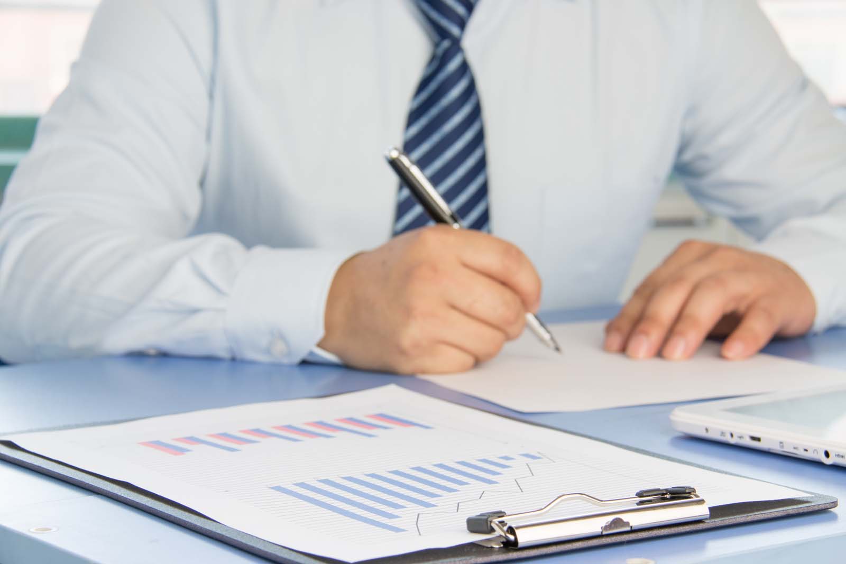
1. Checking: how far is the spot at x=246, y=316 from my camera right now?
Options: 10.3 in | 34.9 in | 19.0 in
34.9 in
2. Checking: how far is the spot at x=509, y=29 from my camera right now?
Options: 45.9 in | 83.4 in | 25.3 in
45.9 in
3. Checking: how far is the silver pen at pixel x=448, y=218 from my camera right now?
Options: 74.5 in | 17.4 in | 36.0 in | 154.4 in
36.0 in
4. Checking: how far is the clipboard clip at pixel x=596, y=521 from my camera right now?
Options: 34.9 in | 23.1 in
23.1 in
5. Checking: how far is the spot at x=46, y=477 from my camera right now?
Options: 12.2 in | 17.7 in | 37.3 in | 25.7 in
25.7 in
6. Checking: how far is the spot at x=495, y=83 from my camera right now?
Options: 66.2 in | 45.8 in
45.8 in
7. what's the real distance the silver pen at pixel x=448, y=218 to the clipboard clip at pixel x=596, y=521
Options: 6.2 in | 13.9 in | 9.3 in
13.9 in
